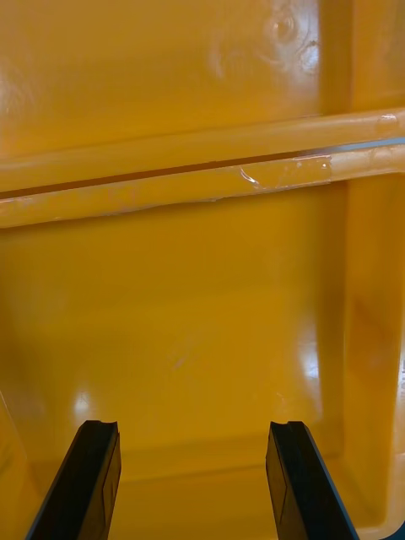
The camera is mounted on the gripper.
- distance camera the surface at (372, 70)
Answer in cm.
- 21.0 cm from the camera.
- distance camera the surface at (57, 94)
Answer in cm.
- 21.5 cm from the camera.
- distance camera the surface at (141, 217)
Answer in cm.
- 24.4 cm from the camera.
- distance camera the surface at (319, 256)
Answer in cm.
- 25.9 cm from the camera.
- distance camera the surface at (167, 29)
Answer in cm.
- 20.6 cm from the camera.
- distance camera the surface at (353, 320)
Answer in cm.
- 26.8 cm from the camera.
